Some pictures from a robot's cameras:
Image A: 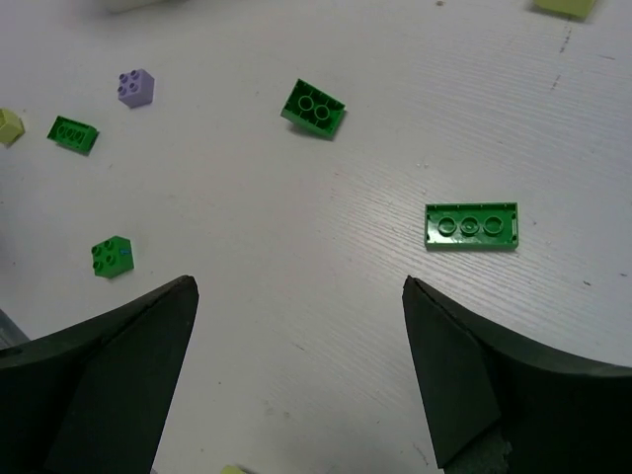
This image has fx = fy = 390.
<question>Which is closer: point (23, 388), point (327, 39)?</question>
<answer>point (23, 388)</answer>
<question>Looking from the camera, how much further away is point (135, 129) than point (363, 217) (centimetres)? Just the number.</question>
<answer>11.3</answer>
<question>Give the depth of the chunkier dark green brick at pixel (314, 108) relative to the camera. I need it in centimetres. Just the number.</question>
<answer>34.4</answer>
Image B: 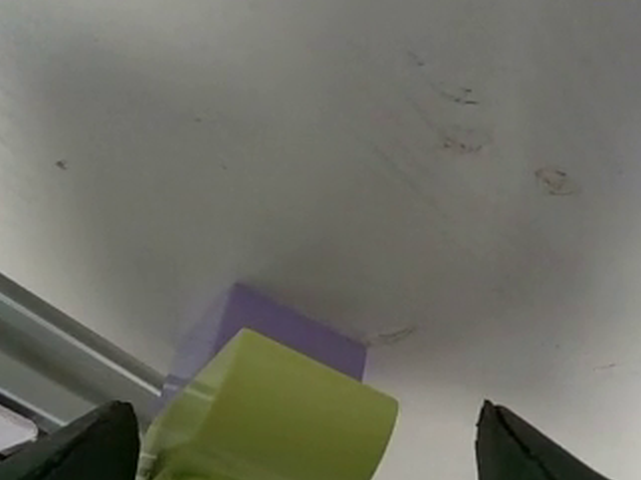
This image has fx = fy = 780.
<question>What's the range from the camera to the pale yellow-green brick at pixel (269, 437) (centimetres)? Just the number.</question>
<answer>12.7</answer>
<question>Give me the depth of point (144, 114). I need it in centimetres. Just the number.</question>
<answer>12.3</answer>
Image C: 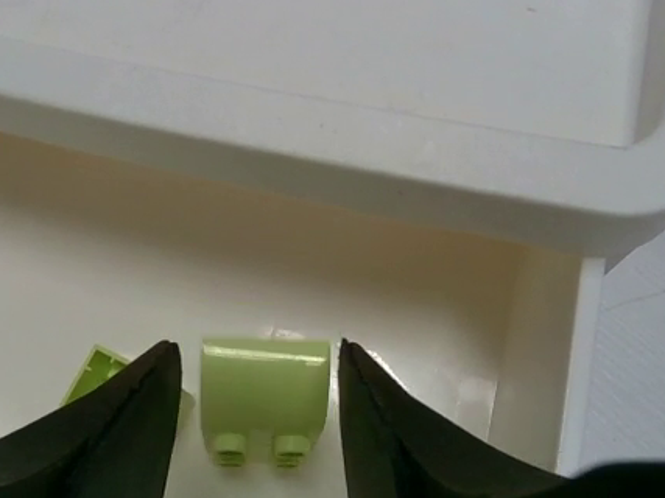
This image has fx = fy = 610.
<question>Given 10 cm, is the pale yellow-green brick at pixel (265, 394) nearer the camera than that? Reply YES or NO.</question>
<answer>NO.</answer>
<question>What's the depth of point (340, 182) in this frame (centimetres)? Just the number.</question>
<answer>13.8</answer>
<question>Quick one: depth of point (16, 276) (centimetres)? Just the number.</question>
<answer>21.4</answer>
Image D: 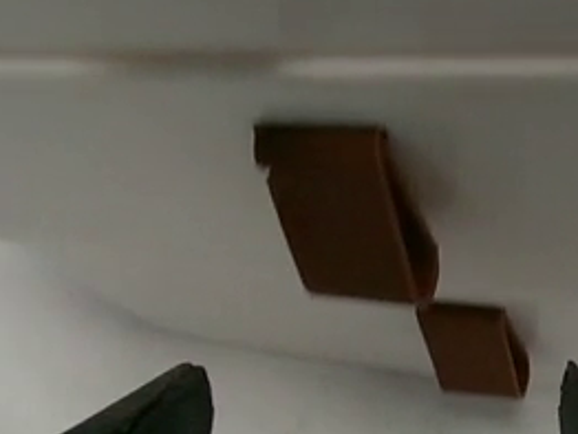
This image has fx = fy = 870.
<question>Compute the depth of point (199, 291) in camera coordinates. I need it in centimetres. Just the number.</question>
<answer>22.5</answer>
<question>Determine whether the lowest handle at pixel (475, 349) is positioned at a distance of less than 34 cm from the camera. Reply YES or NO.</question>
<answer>YES.</answer>
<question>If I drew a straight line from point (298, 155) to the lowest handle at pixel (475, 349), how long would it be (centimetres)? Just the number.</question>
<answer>8.2</answer>
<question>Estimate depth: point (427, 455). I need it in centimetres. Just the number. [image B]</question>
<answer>18.8</answer>
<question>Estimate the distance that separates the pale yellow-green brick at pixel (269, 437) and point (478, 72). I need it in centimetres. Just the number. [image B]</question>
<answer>6.6</answer>
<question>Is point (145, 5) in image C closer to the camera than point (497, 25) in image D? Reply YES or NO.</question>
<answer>NO.</answer>
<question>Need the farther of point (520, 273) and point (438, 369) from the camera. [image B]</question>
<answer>point (438, 369)</answer>
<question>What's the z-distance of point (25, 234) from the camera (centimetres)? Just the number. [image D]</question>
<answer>21.4</answer>
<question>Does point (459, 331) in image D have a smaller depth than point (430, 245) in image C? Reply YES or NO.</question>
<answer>YES.</answer>
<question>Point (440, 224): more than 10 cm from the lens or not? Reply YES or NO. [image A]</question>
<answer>YES.</answer>
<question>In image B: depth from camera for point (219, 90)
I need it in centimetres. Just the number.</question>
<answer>11.7</answer>
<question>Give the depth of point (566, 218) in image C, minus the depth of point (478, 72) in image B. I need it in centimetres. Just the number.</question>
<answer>2.7</answer>
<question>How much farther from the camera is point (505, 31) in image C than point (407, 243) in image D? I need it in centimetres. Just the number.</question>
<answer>2.5</answer>
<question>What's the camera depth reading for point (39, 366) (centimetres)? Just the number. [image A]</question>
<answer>6.6</answer>
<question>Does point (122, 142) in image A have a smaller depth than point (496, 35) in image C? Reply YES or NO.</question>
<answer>NO.</answer>
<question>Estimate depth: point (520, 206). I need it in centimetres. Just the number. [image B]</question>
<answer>12.2</answer>
